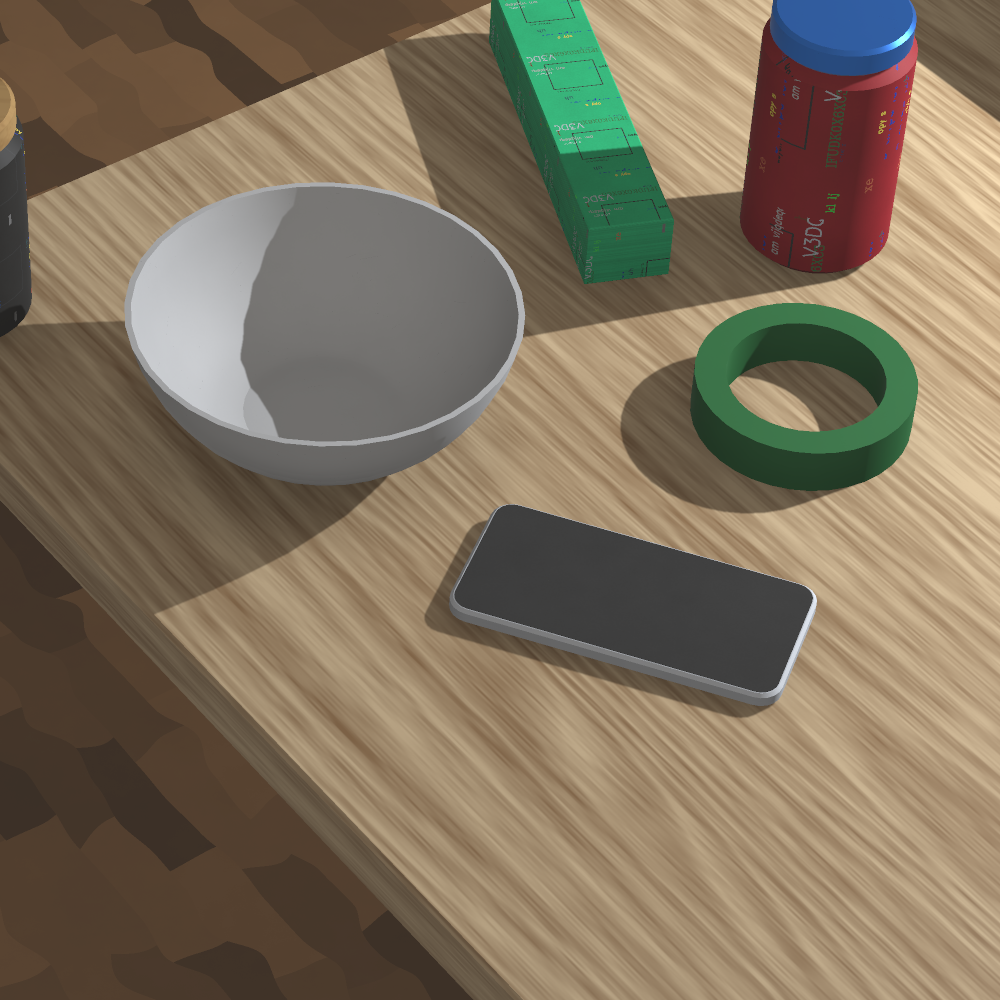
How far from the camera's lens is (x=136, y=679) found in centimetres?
249.8

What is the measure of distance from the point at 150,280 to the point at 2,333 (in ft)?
0.293

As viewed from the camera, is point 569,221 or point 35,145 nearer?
point 569,221

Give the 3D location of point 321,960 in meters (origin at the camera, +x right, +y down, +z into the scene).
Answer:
(-0.115, 0.297, 2.329)

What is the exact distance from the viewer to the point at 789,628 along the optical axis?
63.15 inches

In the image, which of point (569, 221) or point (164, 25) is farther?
point (164, 25)

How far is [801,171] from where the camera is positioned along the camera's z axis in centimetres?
174.4

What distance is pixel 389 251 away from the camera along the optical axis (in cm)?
172.7

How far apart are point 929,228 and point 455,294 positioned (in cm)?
26.6

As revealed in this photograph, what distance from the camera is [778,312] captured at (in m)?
1.734

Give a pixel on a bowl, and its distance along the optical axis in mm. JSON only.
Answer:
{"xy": [324, 329], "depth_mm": 1732}

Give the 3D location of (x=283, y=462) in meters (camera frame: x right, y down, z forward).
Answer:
(-0.096, -0.017, 1.604)

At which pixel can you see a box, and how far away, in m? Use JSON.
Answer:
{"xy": [582, 139], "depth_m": 1.803}

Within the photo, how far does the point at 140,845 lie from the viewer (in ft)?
7.844

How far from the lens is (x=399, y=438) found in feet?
5.234

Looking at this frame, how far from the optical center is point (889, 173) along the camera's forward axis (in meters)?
1.760

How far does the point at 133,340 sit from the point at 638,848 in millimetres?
333

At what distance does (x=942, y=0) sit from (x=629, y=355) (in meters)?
0.349

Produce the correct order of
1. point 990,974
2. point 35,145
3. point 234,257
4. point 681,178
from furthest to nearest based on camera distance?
1. point 35,145
2. point 681,178
3. point 234,257
4. point 990,974
